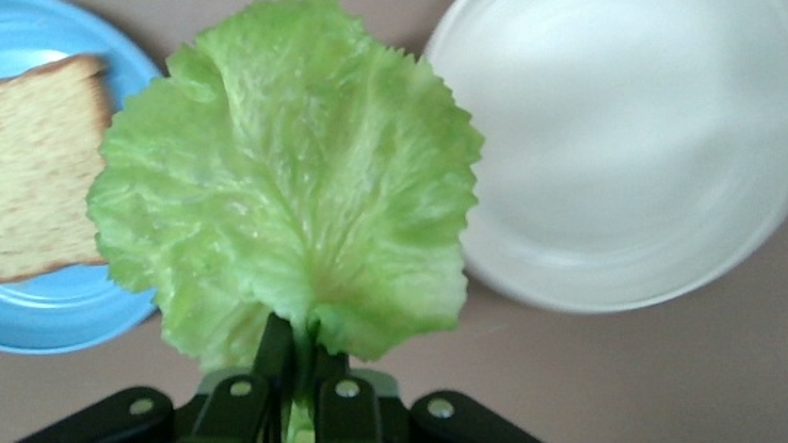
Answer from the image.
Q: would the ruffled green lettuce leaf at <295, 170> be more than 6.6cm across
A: Yes.
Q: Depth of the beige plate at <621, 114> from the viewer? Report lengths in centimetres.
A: 30cm.
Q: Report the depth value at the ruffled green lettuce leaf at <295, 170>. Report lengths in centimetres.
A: 15cm.
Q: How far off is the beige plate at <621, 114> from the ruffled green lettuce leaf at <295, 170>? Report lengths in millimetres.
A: 225mm.
